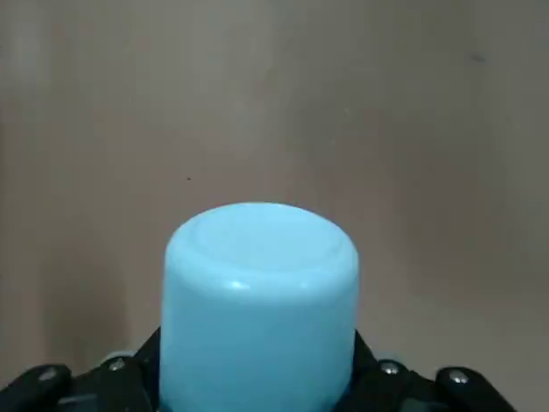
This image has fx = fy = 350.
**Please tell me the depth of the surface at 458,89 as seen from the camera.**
Around 0.426 metres

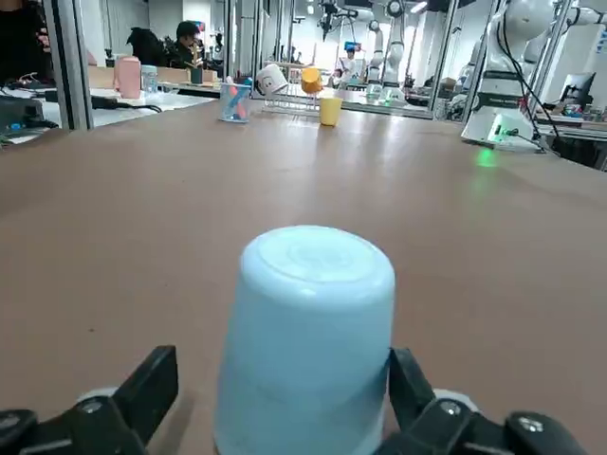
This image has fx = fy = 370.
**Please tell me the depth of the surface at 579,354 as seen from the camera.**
Around 0.227 metres

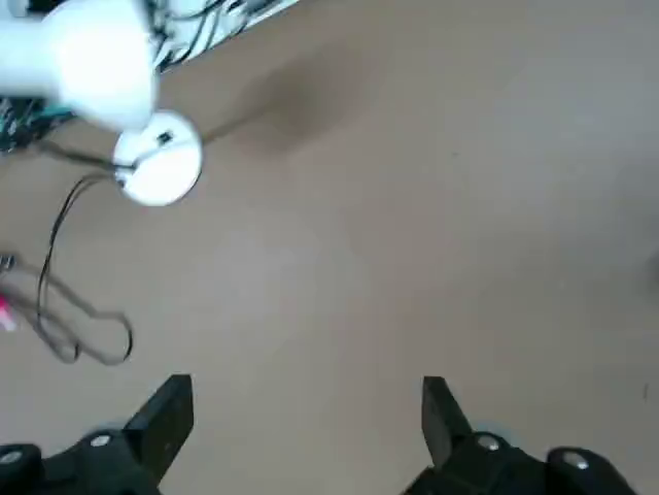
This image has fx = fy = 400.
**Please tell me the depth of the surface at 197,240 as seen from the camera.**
Around 0.605 metres

